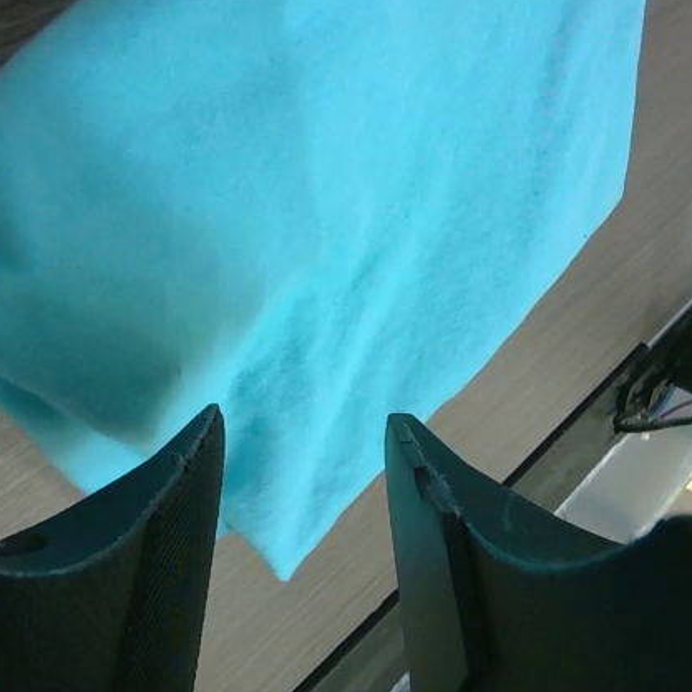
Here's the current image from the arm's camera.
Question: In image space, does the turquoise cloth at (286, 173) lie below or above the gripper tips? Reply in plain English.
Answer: In the picture, the turquoise cloth at (286, 173) is above the gripper tips.

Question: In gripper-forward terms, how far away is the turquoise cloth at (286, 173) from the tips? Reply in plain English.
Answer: Close to 1.6 in.

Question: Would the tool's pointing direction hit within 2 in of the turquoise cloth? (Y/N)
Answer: Y.

